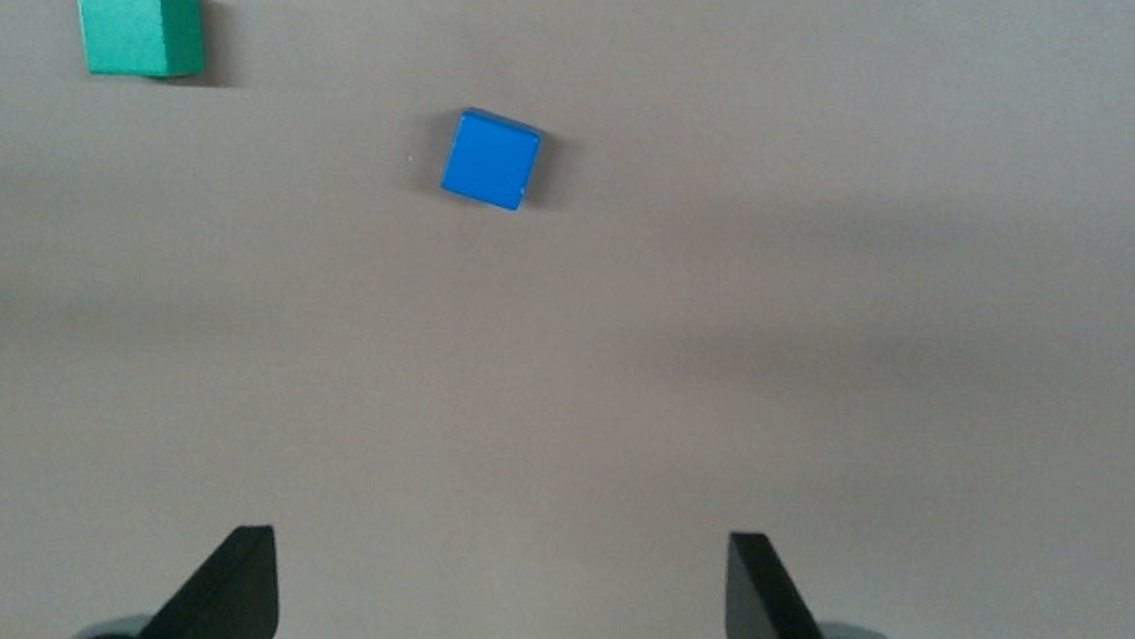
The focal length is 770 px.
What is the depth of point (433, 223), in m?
0.527
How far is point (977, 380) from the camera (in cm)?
56.2
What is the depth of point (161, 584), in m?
0.607
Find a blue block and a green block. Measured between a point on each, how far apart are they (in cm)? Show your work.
Blue block: pixel (497, 147), depth ≈ 47.1 cm
Green block: pixel (143, 32), depth ≈ 44.2 cm
Offset across the image ≈ 21.3 cm
Depth offset = 47.1 - 44.2 = 2.9 cm
Total distance = √(offset across the image² + depth offset²) = √(21.3² + 2.9²) = 21.5 cm
